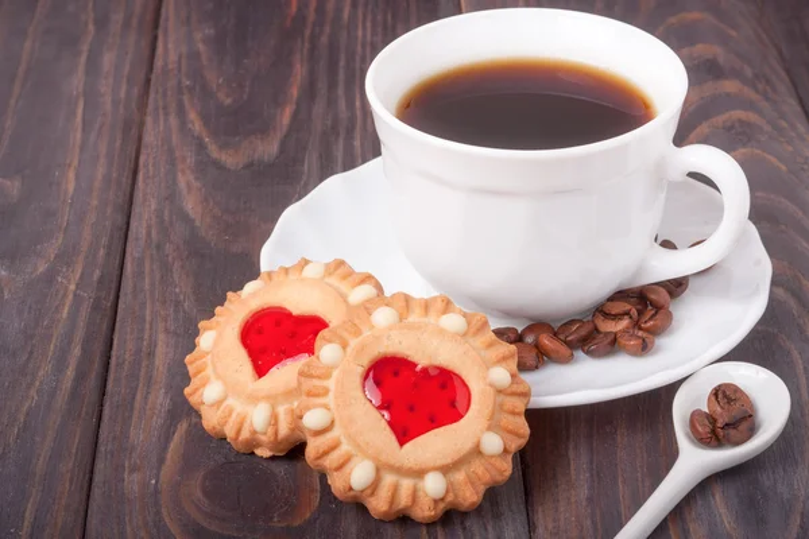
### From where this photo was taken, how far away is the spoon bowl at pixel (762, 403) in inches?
15.2

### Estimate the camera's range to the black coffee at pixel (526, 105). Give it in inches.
16.5

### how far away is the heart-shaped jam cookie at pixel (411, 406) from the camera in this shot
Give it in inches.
14.3

